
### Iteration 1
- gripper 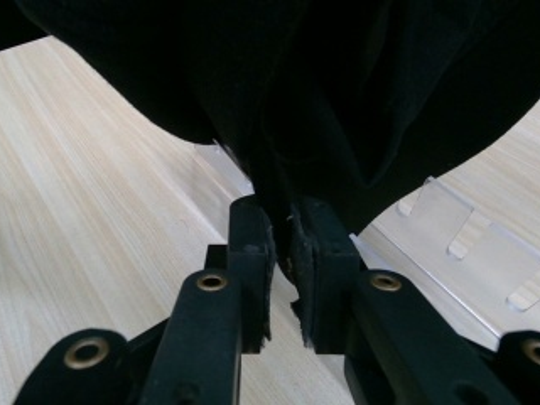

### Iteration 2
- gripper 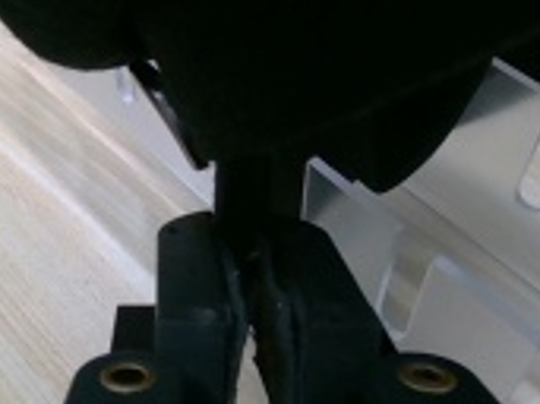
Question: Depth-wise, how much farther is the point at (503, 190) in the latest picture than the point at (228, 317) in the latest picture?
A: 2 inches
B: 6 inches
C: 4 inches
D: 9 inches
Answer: B: 6 inches

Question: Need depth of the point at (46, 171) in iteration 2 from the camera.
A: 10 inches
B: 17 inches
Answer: A: 10 inches

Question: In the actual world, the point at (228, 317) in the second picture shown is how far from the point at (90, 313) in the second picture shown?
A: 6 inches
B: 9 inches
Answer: A: 6 inches

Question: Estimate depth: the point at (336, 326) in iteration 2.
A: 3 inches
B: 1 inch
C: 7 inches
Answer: A: 3 inches

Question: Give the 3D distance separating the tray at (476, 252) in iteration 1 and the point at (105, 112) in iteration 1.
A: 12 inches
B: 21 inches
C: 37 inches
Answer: A: 12 inches

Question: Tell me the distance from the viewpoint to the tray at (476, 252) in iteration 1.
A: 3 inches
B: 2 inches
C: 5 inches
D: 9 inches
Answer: D: 9 inches

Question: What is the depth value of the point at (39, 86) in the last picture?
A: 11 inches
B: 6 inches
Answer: A: 11 inches

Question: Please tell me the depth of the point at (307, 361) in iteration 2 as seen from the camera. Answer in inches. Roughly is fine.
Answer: 3 inches

